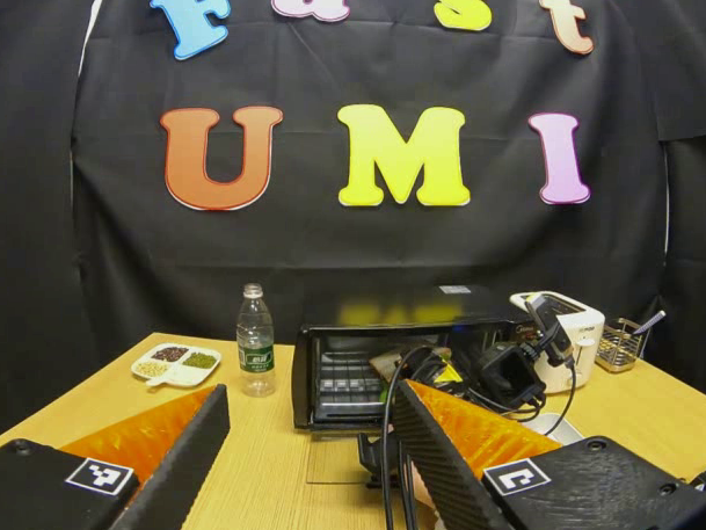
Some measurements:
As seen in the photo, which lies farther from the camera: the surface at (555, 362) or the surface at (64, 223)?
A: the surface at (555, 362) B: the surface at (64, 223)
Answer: B
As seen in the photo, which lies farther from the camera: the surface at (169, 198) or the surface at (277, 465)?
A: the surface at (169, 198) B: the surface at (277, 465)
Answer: A
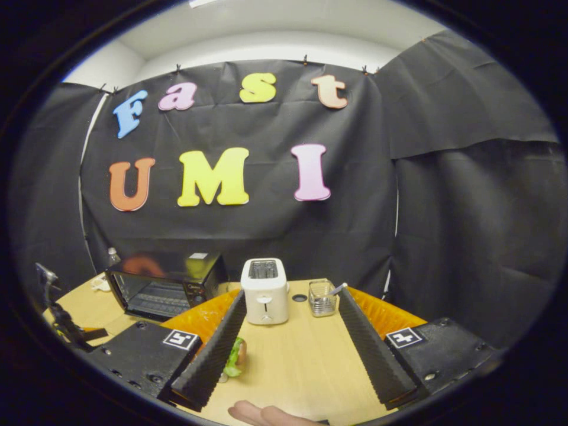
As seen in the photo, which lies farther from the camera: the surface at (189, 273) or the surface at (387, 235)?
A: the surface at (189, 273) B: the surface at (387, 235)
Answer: B
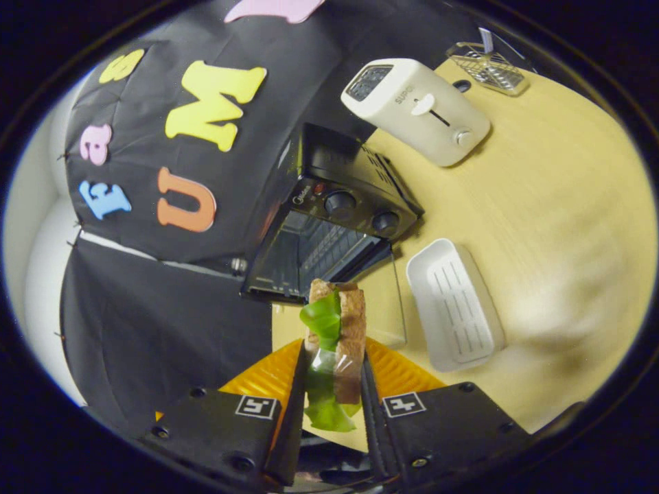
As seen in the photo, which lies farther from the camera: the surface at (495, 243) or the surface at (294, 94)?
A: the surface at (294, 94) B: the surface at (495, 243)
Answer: A
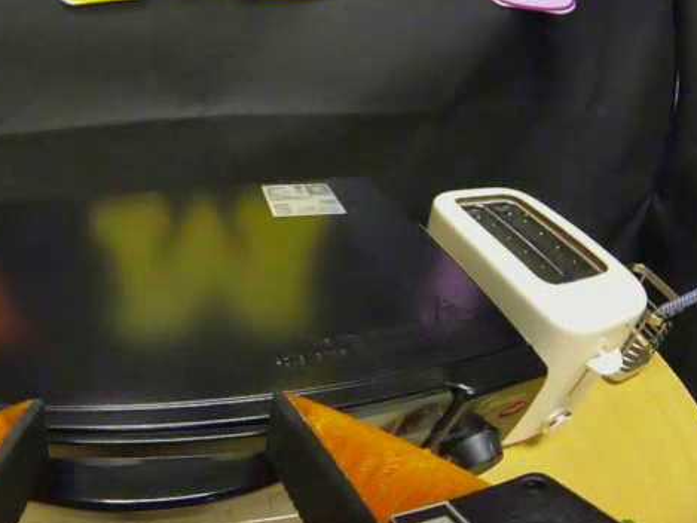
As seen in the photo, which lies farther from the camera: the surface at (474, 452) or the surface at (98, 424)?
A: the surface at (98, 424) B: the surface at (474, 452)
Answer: B
